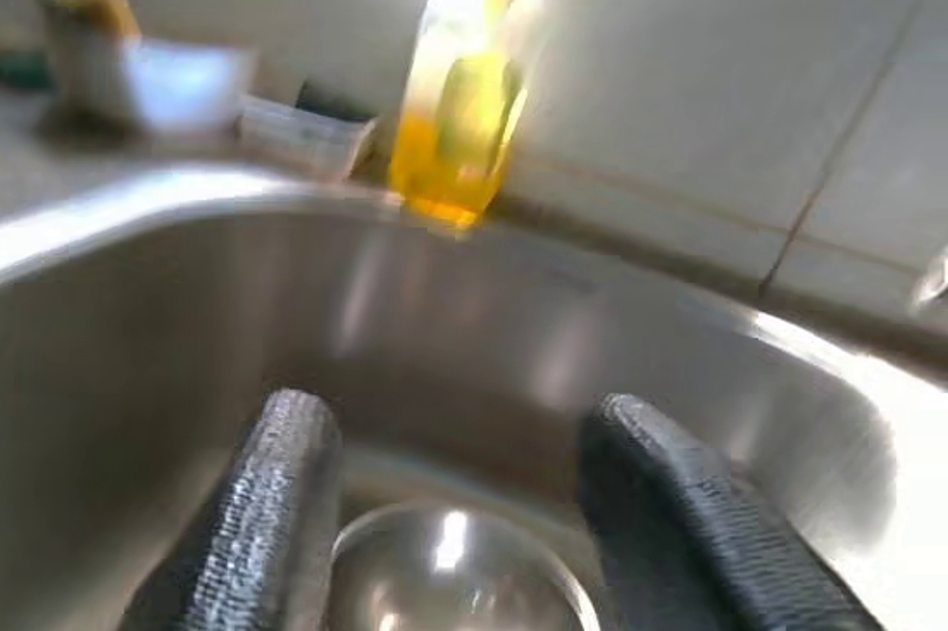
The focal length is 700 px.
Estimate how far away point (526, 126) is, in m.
0.45
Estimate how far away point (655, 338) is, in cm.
41.2
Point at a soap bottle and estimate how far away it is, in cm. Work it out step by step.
Location: (466, 93)
Edges: (411, 73), (524, 97)
Apparent size = √((524 − 411)² + (97 − 73)²) = 116 px
True size ≈ 6.8 cm
Distance from the camera = focal length × true size ÷ apparent size = 700 × 6.8 ÷ 116 = 41.0 cm
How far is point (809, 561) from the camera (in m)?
0.06
